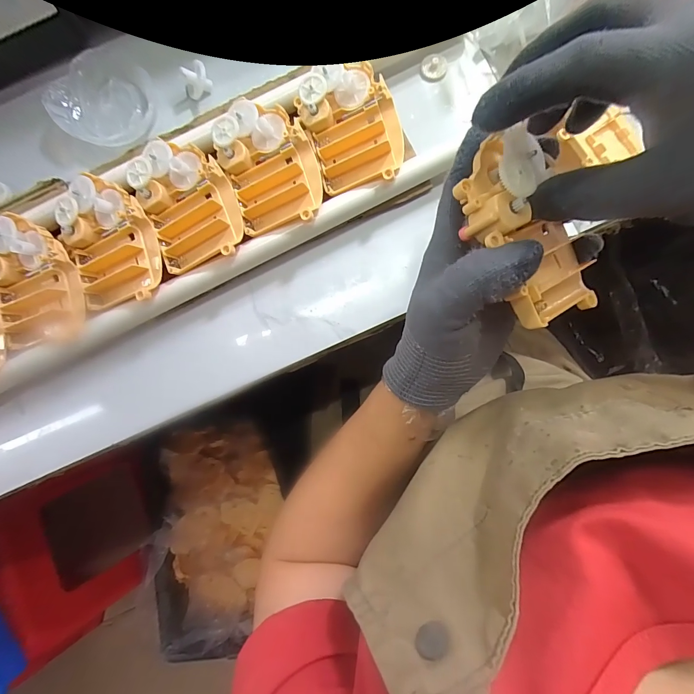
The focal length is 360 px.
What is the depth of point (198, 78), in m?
0.30
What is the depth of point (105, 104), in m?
0.30
